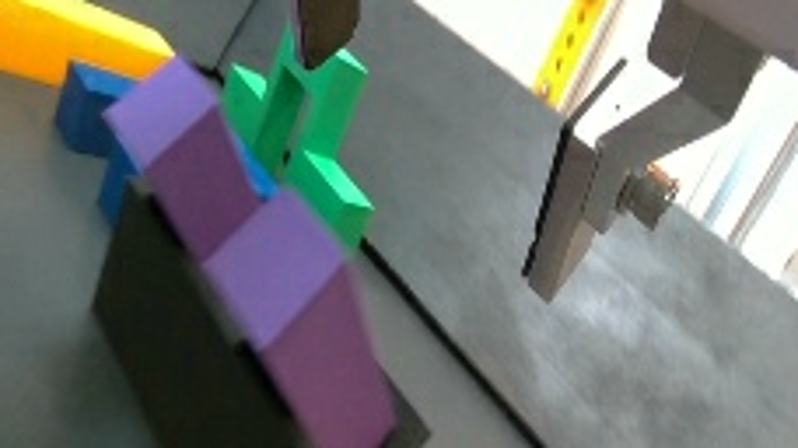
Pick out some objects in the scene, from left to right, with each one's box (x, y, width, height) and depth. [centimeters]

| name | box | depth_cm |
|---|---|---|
| blue plastic block | [56, 63, 80, 95] | 30.3 |
| blue plastic block | [98, 140, 42, 88] | 27.8 |
| purple block | [105, 60, 154, 202] | 18.2 |
| green plastic block | [220, 63, 46, 87] | 42.9 |
| blue plastic block | [234, 136, 42, 64] | 34.2 |
| green plastic block | [287, 150, 87, 102] | 37.0 |

